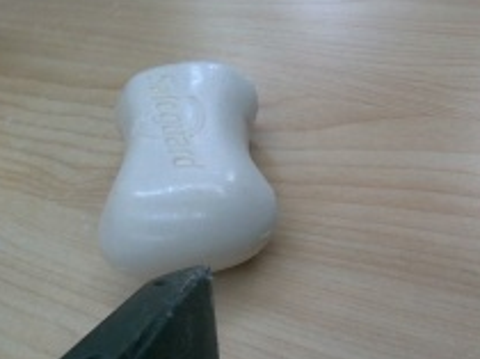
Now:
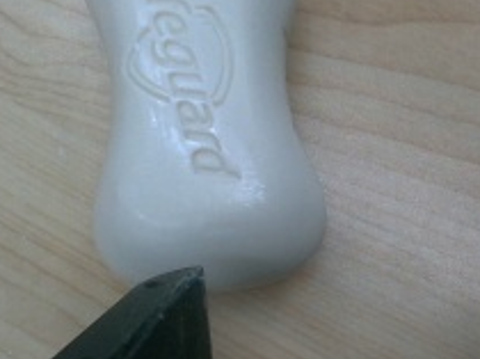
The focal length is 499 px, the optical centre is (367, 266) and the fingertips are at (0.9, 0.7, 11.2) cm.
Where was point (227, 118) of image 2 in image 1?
[199, 142]
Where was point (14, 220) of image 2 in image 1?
[41, 272]
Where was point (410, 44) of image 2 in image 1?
[343, 135]
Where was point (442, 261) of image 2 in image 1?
[386, 251]
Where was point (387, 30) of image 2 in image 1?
[326, 131]
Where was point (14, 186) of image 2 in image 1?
[47, 251]
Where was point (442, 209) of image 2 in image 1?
[380, 218]
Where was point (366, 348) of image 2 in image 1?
[327, 321]
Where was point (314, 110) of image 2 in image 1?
[276, 178]
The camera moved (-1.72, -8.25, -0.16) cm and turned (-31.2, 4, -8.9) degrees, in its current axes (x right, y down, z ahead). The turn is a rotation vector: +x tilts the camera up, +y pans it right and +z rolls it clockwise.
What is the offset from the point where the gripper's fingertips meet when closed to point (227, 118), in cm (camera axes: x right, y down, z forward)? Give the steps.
In image 1: (199, 142)
Lens distortion: small
Corrected for the turn = (199, 142) rotated by (31.2, -4, 8.9) degrees = (139, -293)
Parallax in y = -293 - 118 = -411 px
Pixels from centre = -293 - 266 = -559 px
Depth = (focal length * move down - pixels from centre * move ahead) / parallax = (499 * (-8.25) - (-559) * (-0.16)) / (-411) = (-4116.75 - 89.44) / (-411) = -4206.19 / (-411) = 10.2 cm
Right of the camera = (x - centre x) * depth / focal length = (227 - 367) * 10.2 / 499 = -2.9 cm
Down from the camera = (y - centre y) * depth / focal length = (118 - 266) * 10.2 / 499 = -3.0 cm
Offset = (right, down, depth) - fingertips = (-2.9, -3.0, 10.2) - (0.9, 0.7, 11.2) = (-3.8, -3.7, -1.0) cm
Would the fingertips close on that exact spot? no
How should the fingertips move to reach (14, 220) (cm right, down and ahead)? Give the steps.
In image 1: (41, 272)
Lens distortion: small
Corrected for the turn = (41, 272) rotated by (31.2, -4, 8.9) degrees = (-57, -110)
Parallax in y = -110 - 220 = -330 px
Pixels from centre = -110 - 266 = -376 px
Depth = (focal length * move down - pixels from centre * move ahead) / parallax = (499 * (-8.25) - (-376) * (-0.16)) / (-330) = (-4116.75 - 60.16) / (-330) = -4176.91 / (-330) = 12.7 cm
Right of the camera = (x - centre x) * depth / focal length = (14 - 367) * 12.7 / 499 = -9.0 cm
Down from the camera = (y - centre y) * depth / focal length = (220 - 266) * 12.7 / 499 = -1.2 cm
Offset = (right, down, depth) - fingertips = (-9.0, -1.2, 12.7) - (0.9, 0.7, 11.2) = (-9.9, -1.9, 1.5) cm
Would the fingertips close on that exact spot? no
